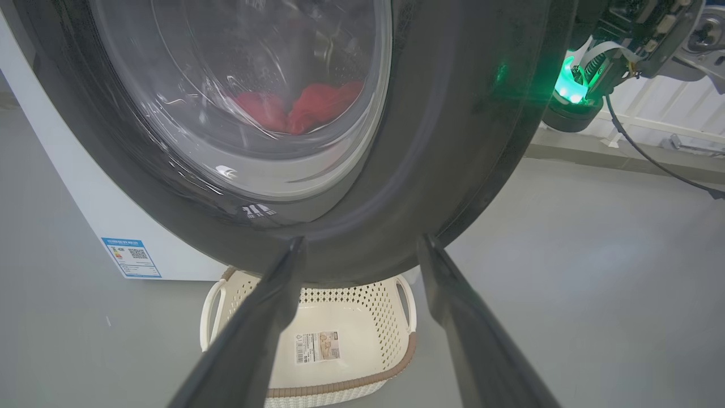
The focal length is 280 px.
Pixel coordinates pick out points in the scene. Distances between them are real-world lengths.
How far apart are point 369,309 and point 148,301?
0.411 m

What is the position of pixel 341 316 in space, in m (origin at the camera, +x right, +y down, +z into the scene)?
(-0.037, 0.222, 0.520)

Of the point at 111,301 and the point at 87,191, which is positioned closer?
the point at 87,191

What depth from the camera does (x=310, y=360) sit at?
452 millimetres

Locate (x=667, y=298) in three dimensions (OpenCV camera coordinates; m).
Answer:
(0.781, 0.255, 0.666)

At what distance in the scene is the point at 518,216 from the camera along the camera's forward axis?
868 mm

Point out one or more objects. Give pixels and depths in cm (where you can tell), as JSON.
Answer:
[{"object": "washing machine", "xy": [73, 187], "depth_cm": 37.6}, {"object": "red clothes", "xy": [317, 107]}, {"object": "blue label", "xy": [131, 258], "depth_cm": 47.2}, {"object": "basket", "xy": [340, 387], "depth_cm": 32.6}]

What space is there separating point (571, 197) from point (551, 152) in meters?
0.318

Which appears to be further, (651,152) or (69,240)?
(651,152)

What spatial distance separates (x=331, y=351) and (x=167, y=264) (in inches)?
12.93

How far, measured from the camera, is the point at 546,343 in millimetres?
536

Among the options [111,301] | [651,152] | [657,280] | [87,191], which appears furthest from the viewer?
[651,152]

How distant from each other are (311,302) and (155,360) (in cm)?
26.2

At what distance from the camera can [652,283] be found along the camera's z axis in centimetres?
70.4

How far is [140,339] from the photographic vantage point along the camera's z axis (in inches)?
17.79

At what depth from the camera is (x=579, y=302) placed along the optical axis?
629 millimetres

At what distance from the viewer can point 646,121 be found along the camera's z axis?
47.90 inches

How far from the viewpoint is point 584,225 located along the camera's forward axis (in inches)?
34.41
